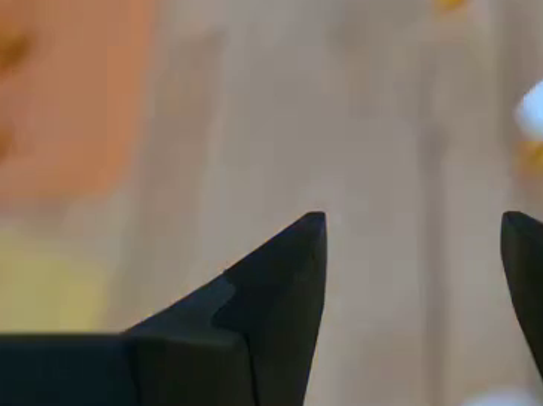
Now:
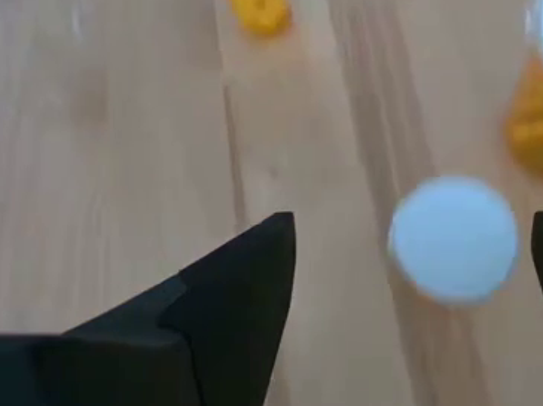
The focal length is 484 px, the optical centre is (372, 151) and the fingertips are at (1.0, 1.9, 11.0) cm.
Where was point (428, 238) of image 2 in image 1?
[536, 109]
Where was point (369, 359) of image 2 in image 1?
[487, 189]
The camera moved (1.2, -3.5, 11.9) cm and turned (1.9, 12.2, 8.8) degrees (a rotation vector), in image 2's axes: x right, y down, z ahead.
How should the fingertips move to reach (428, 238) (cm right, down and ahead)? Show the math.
In image 1: (536, 109)
Lens distortion: small
Corrected for the turn = (536, 109) rotated by (-1.9, -12.2, -8.8) degrees = (421, 111)
Disparity in y = 111 - 238 = -127 px
Pixels from centre = 111 - 151 = -40 px
Depth = (focal length · move down - pixels from centre · move ahead) / disparity = (484 · (-3.5) - (-40) · 11.9) / (-127) = (-1694 - (-476)) / (-127) = -1218 / (-127) = 9.6 cm
Right of the camera = (x - centre x) · depth / focal length = (428 - 372) · 9.6 / 484 = 1.1 cm
Down from the camera = (y - centre y) · depth / focal length = (238 - 151) · 9.6 / 484 = 1.7 cm
Offset = (right, down, depth) - fingertips = (1.1, 1.7, 9.6) - (1.0, 1.9, 11.0) = (0.1, -0.2, -1.4) cm
Is that point where the fingertips would close? yes
